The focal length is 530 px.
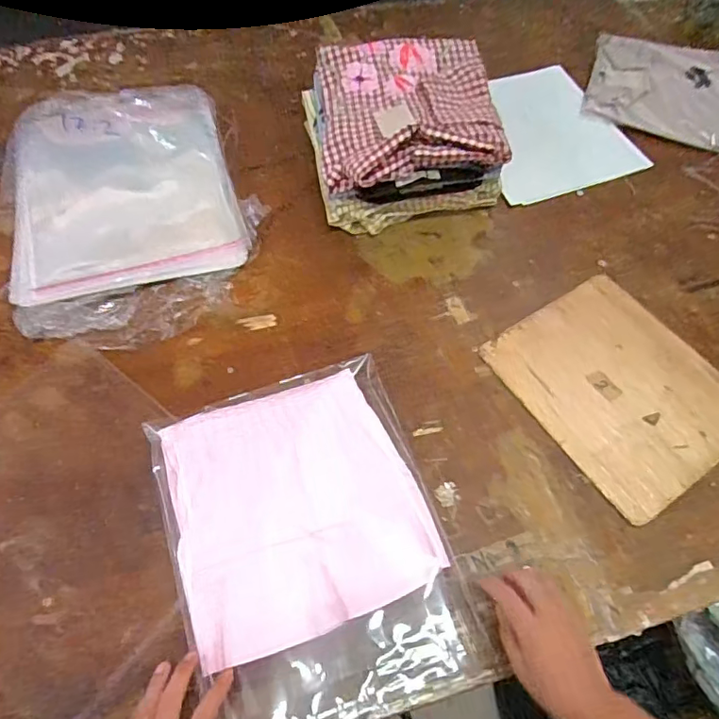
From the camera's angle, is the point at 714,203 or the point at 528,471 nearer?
the point at 528,471

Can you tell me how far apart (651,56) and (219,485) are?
43.21 inches

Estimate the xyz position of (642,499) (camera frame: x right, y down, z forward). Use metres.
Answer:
(0.329, 0.163, 0.619)

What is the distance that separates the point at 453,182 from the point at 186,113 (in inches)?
17.87

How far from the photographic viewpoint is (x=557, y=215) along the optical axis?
0.86 meters

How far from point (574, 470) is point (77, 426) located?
0.62m

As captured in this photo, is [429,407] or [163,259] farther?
[163,259]

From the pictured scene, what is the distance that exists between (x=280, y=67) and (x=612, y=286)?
2.358ft

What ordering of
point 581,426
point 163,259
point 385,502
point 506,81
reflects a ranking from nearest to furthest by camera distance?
point 385,502 → point 581,426 → point 163,259 → point 506,81

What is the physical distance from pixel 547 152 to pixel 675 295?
36.6 cm

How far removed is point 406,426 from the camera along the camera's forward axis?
0.67 meters

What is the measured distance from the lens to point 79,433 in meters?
0.67

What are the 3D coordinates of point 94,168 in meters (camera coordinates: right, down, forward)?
(-0.403, -0.291, 0.809)

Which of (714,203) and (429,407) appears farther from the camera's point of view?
(714,203)

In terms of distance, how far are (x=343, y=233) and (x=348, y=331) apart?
0.17 meters

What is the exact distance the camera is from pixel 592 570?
58.9cm

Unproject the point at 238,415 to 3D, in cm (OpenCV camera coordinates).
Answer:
(-14.1, 6.5, 61.9)

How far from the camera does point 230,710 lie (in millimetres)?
500

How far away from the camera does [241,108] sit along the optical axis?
93.4cm

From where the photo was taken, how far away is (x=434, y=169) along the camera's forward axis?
2.423 ft

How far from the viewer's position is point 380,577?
1.831 feet

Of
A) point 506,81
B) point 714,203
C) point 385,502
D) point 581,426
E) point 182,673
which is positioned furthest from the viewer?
point 506,81

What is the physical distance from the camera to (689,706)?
1.05 meters
